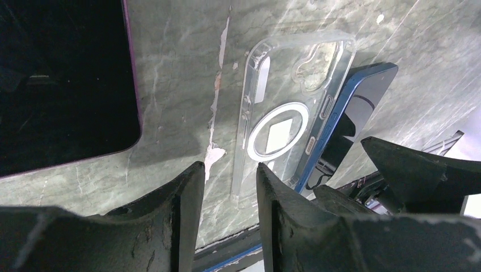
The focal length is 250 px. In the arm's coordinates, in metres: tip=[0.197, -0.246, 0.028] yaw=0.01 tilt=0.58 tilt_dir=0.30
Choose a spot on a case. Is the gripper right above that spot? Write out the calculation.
Case: at (298, 65)
Going straight down, the gripper lands at: (214, 146)
Gap right in the image ≈ 0.059 m
Gap up in the image ≈ 0.043 m
Image right, in the arm's axes = (cos(yaw), sin(yaw)) = (cos(0.01), sin(0.01)) = (1.000, 0.010)
Image up, in the arm's axes = (-sin(yaw), cos(yaw)) = (-0.010, 1.000)
Move = gap right * image right + gap up * image up = 0.059 * (1.000, 0.010) + 0.043 * (-0.010, 1.000) = (0.059, 0.044) m
New position = tip + move = (0.197, -0.246) + (0.059, 0.044) = (0.256, -0.202) m
Distance to move = sqrt(0.059^2 + 0.044^2) = 0.074 m
Lined up (within 0.02 m)? 0.074 >= 0.02, so no
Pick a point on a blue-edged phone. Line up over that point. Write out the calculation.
Blue-edged phone: at (370, 80)
Going straight down, the gripper lands at: (214, 146)
Gap right in the image ≈ 0.127 m
Gap up in the image ≈ 0.020 m
Image right, in the arm's axes = (cos(yaw), sin(yaw)) = (cos(0.01), sin(0.01)) = (1.000, 0.010)
Image up, in the arm's axes = (-sin(yaw), cos(yaw)) = (-0.010, 1.000)
Move = gap right * image right + gap up * image up = 0.127 * (1.000, 0.010) + 0.020 * (-0.010, 1.000) = (0.127, 0.021) m
New position = tip + move = (0.197, -0.246) + (0.127, 0.021) = (0.324, -0.225) m
Distance to move = sqrt(0.127^2 + 0.021^2) = 0.129 m
Lined up before moving (within 0.02 m)? 0.129 >= 0.02, so no
